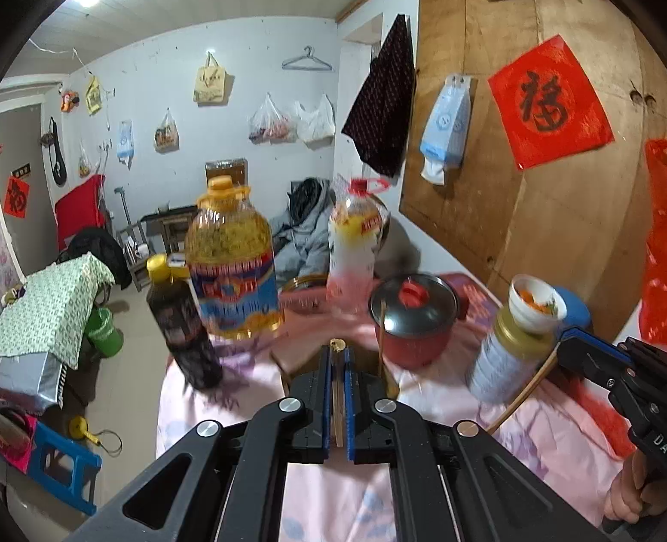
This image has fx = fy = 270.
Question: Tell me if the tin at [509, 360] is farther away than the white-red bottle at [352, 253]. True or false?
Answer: false

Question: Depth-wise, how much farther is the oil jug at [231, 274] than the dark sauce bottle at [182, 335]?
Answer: approximately 6.7 cm

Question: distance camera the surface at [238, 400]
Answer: approximately 42.0 cm

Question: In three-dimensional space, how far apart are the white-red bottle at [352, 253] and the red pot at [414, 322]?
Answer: approximately 17.2 cm

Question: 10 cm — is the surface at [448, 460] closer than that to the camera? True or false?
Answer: true

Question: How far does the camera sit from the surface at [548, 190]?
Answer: approximately 49.1 cm

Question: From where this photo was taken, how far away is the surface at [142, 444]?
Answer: approximately 83.2 cm

